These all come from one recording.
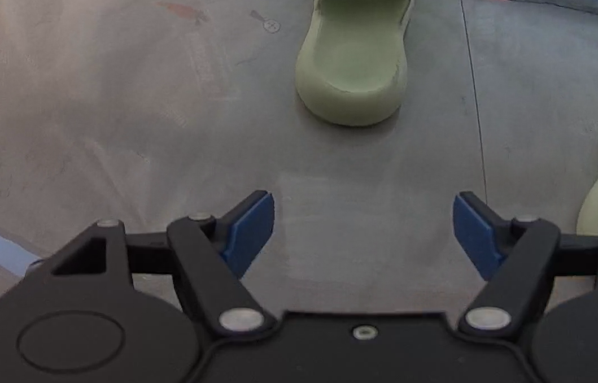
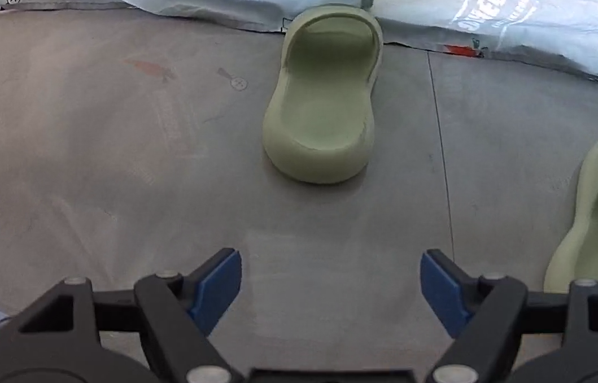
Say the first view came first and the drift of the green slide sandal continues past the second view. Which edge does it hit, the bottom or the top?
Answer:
the bottom
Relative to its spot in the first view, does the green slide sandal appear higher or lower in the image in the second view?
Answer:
lower
